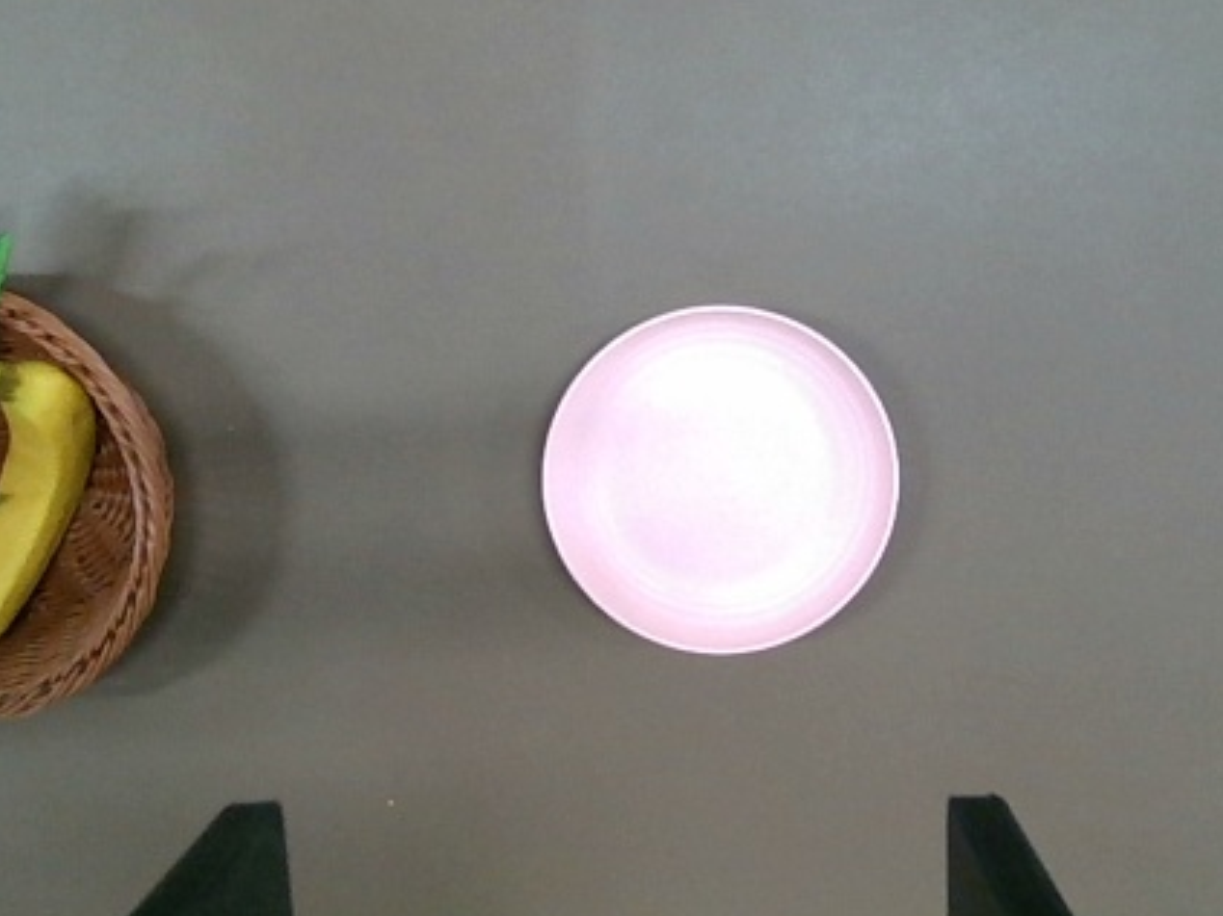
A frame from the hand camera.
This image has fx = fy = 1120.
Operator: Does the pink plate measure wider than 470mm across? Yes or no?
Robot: No.
